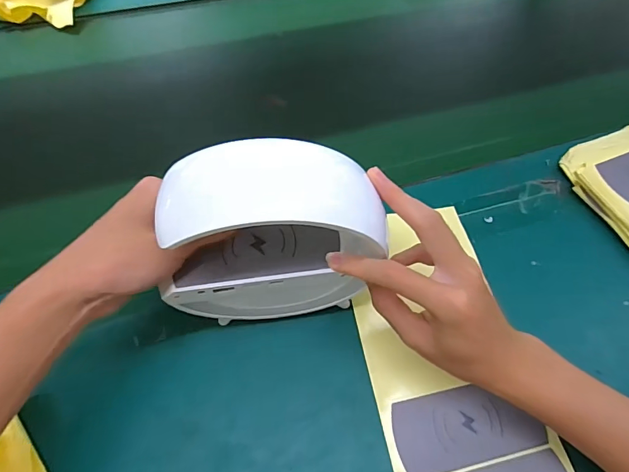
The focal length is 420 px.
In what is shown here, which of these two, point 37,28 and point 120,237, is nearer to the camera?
point 120,237

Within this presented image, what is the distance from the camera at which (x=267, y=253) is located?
282 millimetres

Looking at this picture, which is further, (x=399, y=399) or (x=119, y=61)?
(x=119, y=61)

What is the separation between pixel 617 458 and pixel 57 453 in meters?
0.350

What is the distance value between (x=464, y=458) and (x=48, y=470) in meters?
0.267

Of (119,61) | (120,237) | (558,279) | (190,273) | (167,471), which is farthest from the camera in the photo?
(119,61)

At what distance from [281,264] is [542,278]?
239 mm

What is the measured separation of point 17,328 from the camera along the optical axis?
22.6 centimetres

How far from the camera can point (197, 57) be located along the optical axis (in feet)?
1.905

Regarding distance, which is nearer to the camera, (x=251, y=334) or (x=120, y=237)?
(x=120, y=237)

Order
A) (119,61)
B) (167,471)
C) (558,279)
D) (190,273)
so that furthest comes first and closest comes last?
(119,61), (558,279), (167,471), (190,273)

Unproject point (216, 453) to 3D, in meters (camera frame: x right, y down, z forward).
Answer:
(-0.066, 0.147, 0.314)

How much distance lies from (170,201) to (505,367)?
22.5 cm

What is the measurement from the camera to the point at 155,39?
0.576 metres

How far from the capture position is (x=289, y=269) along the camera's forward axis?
278mm

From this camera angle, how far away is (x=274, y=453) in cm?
31.0

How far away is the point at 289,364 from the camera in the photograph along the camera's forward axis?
0.335 m

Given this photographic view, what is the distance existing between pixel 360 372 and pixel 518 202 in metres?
0.226

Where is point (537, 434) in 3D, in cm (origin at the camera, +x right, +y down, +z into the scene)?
(15.9, 13.9, 30.3)

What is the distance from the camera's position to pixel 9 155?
51.4cm

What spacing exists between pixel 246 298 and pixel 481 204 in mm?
246

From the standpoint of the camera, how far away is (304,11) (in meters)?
0.601

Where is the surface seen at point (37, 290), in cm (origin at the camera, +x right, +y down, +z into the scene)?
(-14.2, 2.6, 23.4)
